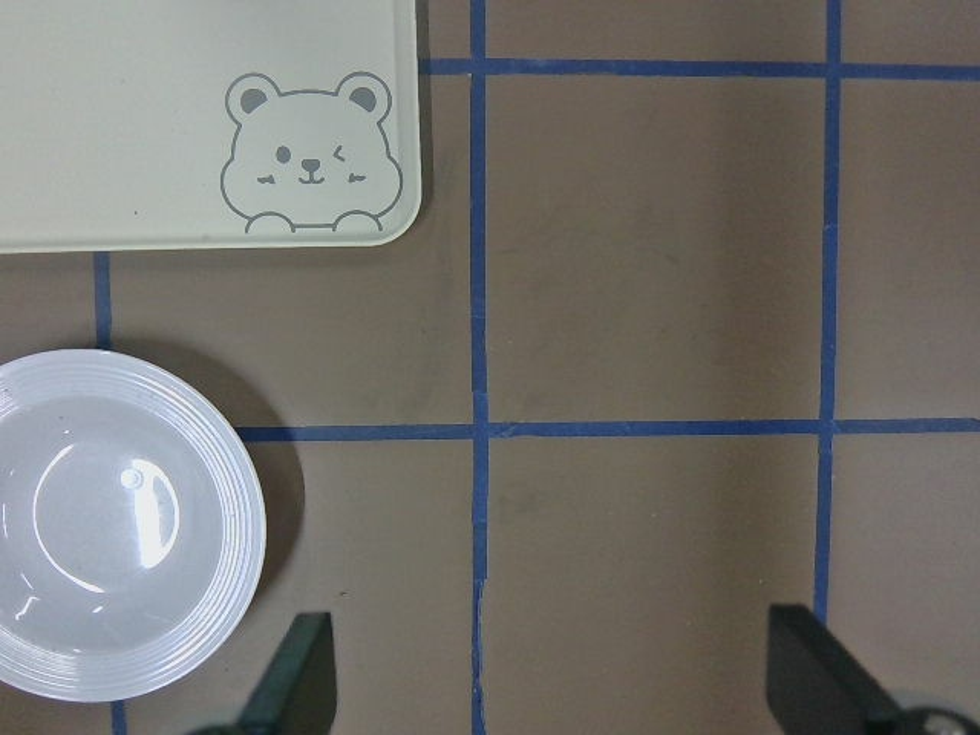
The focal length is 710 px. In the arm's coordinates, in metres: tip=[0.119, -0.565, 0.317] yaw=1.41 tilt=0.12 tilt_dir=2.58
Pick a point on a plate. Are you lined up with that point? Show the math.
Plate: at (133, 512)
Going straight down, the gripper lands at: (491, 452)
Error right in the picture ≈ -0.236 m
Error up in the picture ≈ -0.033 m
Picture right, in the arm's axes = (cos(yaw), sin(yaw)) = (cos(1.41), sin(1.41)) = (0.160, 0.987)
Picture up, in the arm's axes = (-sin(yaw), cos(yaw)) = (-0.987, 0.160)
Move = error right · picture right + error up · picture up = -0.236 · (0.160, 0.987) + (-0.033) · (-0.987, 0.160) = (-0.005, -0.238) m
Target = tip + move = (0.119, -0.565) + (-0.005, -0.238) = (0.114, -0.803) m
Distance to move = √((-0.005)² + (-0.238)²) = 0.238 m
Lined up (within 0.02 m)? 0.238 ≥ 0.02, so no
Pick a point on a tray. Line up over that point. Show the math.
Tray: at (169, 123)
Going straight down, the gripper lands at: (491, 452)
Error right in the picture ≈ -0.202 m
Error up in the picture ≈ 0.216 m
Picture right, in the arm's axes = (cos(yaw), sin(yaw)) = (cos(1.41), sin(1.41)) = (0.160, 0.987)
Picture up, in the arm's axes = (-sin(yaw), cos(yaw)) = (-0.987, 0.160)
Move = error right · picture right + error up · picture up = -0.202 · (0.160, 0.987) + 0.216 · (-0.987, 0.160) = (-0.246, -0.165) m
Target = tip + move = (0.119, -0.565) + (-0.246, -0.165) = (-0.127, -0.730) m
Distance to move = √((-0.246)² + (-0.165)²) = 0.296 m
Lined up before the move (within 0.02 m)? 0.296 ≥ 0.02, so no
